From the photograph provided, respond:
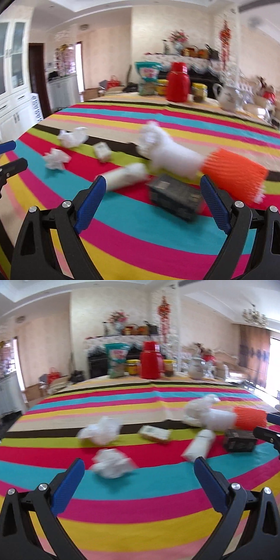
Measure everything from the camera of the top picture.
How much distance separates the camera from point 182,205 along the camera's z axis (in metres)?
0.152

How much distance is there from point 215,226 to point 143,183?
151 mm

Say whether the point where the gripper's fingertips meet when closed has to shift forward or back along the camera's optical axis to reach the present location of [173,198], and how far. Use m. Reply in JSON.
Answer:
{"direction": "forward", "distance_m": 0.034}

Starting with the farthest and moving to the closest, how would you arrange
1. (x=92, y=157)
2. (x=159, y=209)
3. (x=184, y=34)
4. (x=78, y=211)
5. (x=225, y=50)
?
(x=184, y=34) → (x=225, y=50) → (x=92, y=157) → (x=159, y=209) → (x=78, y=211)

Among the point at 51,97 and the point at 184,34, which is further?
the point at 51,97

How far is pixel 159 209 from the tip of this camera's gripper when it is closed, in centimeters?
9.6

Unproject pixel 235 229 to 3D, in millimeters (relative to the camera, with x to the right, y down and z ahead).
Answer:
(49, 48, 44)

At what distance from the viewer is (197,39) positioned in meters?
1.988

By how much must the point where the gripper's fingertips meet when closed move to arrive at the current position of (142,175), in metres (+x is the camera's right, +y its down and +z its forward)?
(-0.011, 0.024, 0.104)

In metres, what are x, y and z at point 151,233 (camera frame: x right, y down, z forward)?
(0.012, 0.133, 0.154)

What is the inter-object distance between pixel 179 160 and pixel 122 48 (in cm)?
417.0

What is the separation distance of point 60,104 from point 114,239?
3.690 m

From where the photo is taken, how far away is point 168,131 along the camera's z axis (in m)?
0.414

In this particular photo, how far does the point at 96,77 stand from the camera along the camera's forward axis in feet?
12.598

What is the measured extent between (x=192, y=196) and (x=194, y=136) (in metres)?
0.250

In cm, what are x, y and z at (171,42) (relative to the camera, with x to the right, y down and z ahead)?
(56.6, -195.5, 205.4)

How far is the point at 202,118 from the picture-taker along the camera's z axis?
0.491 m

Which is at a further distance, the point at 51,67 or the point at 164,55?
the point at 51,67

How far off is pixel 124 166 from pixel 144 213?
0.122 m

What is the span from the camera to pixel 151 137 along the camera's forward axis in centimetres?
25.7

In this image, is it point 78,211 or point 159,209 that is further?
point 159,209

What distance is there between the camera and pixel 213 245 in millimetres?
119

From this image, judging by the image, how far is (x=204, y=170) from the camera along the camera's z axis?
8.19 inches

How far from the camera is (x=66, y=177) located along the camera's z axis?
0.841ft

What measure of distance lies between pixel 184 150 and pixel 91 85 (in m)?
4.512

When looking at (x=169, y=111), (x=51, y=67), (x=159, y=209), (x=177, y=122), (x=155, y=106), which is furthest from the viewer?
(x=51, y=67)

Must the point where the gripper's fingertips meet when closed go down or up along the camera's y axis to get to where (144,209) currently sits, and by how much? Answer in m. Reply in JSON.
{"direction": "down", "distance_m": 0.072}
